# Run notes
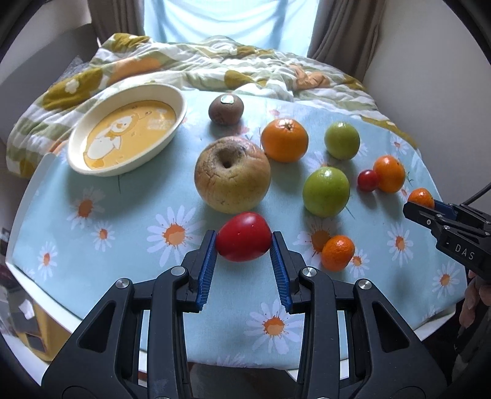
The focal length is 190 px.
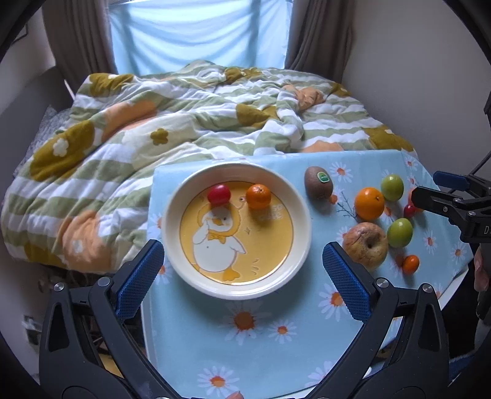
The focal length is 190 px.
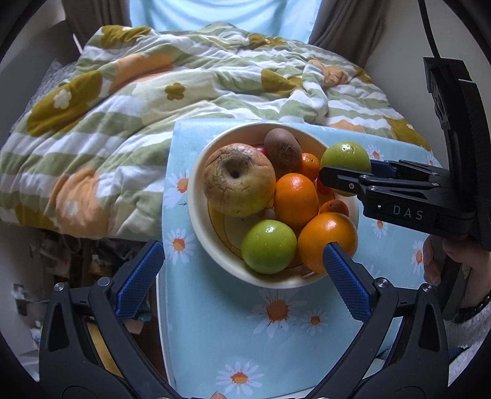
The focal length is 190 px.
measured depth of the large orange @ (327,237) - 14.0 cm.
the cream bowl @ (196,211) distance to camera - 18.1 cm.
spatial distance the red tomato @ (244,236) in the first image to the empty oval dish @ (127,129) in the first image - 25.8 cm.
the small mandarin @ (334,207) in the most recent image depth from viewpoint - 18.0 cm.
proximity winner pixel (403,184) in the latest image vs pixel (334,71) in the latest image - Pixel (403,184) in the latest image.
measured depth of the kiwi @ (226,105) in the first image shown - 24.4 cm.
